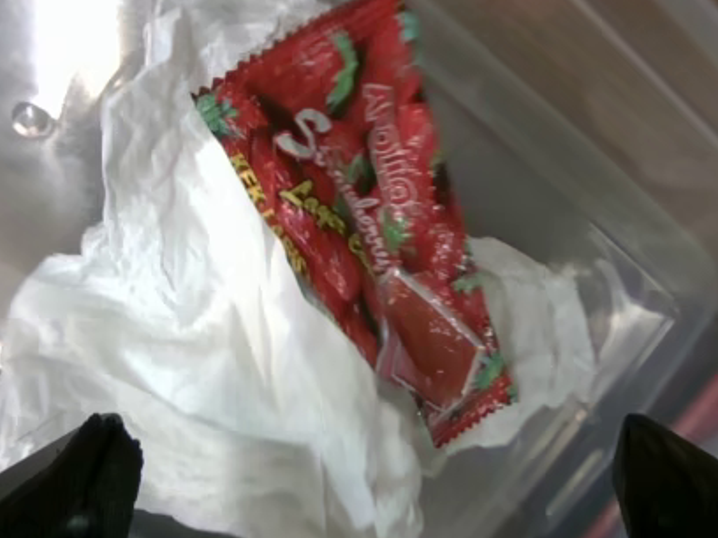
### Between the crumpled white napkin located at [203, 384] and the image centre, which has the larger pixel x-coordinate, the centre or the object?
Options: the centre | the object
the centre

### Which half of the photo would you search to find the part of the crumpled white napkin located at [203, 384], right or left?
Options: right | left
left

